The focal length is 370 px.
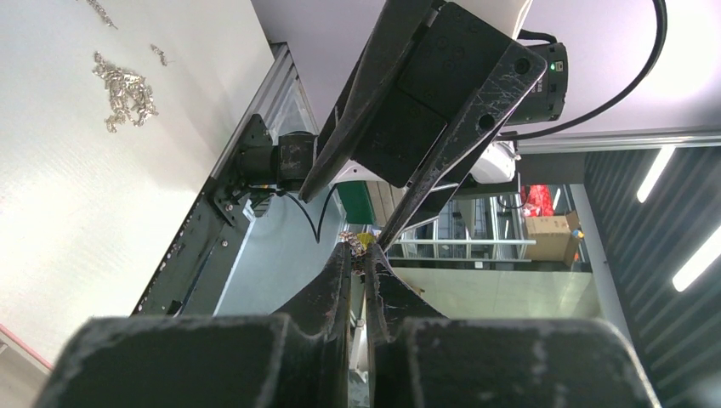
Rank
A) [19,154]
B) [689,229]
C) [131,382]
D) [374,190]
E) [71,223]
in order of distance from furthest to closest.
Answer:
[689,229] → [374,190] → [71,223] → [19,154] → [131,382]

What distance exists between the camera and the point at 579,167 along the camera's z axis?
3.153 ft

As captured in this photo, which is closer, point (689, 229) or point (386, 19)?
point (386, 19)

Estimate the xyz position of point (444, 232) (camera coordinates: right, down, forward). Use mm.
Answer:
(971, 321, 4342)

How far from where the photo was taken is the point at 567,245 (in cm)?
400.9

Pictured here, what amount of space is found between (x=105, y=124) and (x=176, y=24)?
178mm

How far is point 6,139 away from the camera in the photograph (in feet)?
0.931

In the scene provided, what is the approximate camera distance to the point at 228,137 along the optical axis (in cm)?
56.3

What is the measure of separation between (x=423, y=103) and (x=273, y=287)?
56.4 centimetres

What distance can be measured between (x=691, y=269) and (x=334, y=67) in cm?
340.0

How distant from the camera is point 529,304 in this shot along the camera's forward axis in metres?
4.248

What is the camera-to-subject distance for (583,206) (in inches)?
170.10

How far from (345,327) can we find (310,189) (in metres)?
0.097

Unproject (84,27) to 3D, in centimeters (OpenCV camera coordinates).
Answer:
(-26.5, -16.9, 34.5)

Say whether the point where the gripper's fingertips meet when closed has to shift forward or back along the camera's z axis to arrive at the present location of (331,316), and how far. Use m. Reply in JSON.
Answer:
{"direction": "back", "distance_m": 0.075}

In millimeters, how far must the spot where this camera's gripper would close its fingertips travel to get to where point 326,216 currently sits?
829

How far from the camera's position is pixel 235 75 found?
1.911 feet

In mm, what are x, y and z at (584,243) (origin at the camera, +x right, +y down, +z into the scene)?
(2521, 433, 4119)

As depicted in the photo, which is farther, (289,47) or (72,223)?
(289,47)

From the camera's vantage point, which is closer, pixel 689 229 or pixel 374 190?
pixel 374 190

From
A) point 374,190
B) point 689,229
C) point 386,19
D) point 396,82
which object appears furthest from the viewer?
point 689,229

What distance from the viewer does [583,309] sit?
4.066 m

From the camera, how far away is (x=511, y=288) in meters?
4.266

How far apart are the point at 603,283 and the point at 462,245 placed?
1525mm

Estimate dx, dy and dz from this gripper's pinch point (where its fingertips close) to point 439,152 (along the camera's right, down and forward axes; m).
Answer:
(0.037, -0.042, 0.019)

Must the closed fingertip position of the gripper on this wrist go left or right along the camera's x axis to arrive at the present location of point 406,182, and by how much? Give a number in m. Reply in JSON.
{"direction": "right", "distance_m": 0.028}

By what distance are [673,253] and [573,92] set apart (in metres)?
3.288
